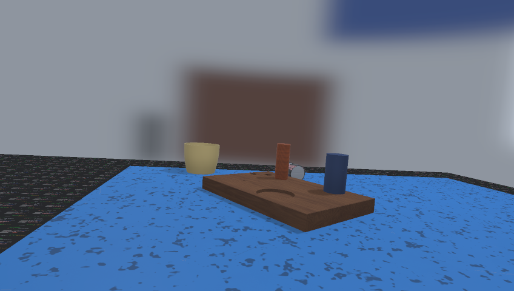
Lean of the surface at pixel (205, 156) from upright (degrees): 5
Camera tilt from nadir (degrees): 85
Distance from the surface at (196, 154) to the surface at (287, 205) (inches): 11.2
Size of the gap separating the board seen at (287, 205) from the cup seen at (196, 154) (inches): 3.7
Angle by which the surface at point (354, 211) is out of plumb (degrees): 0
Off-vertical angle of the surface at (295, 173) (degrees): 0
